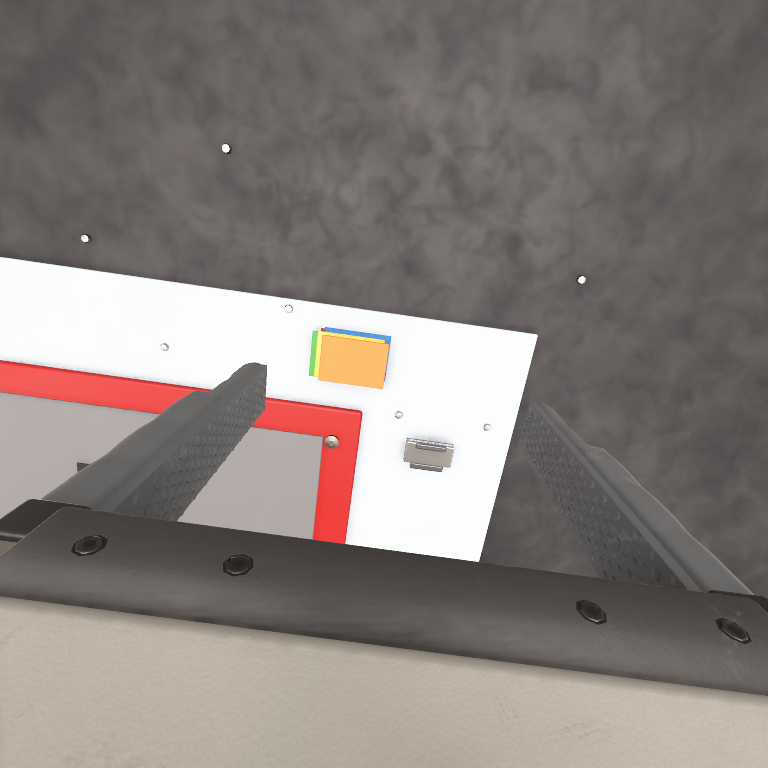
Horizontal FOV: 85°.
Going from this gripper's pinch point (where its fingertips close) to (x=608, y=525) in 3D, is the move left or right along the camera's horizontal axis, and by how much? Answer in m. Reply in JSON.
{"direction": "right", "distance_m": 0.062}

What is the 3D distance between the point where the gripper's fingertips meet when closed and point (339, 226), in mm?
268

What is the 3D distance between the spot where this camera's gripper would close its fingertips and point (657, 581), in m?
0.127

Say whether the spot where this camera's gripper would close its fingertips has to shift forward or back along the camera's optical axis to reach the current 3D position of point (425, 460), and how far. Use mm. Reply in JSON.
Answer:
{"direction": "forward", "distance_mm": 262}

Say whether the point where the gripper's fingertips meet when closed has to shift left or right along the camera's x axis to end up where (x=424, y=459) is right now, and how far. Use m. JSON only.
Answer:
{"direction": "right", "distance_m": 0.040}

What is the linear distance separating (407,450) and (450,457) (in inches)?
1.93

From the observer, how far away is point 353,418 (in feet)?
1.508

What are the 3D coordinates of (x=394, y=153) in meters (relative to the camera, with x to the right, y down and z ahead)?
(0.010, -0.216, 0.391)

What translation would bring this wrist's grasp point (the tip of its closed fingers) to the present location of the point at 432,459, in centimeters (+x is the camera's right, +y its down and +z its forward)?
(4.9, 7.4, 26.2)

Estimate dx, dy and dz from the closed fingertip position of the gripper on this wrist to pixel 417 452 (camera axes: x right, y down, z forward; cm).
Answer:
(3.2, 6.6, 25.9)

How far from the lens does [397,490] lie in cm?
49.6

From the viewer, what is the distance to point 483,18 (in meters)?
0.357

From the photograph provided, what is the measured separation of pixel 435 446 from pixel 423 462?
0.026 metres

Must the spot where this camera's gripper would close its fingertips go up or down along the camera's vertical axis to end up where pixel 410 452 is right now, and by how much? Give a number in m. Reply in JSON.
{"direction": "down", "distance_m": 0.066}

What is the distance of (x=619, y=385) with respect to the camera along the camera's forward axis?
1.494 feet

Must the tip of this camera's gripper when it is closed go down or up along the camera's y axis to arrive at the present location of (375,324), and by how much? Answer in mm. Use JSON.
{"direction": "up", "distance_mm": 73}

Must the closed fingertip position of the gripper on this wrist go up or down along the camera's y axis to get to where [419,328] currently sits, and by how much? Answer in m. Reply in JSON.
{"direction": "up", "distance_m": 0.069}

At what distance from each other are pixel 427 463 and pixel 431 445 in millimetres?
25

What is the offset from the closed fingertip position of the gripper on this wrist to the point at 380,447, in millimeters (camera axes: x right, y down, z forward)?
(-10, 62, 271)

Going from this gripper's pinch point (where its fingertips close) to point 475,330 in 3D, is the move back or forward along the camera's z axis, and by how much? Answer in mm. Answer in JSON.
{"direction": "forward", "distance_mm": 226}
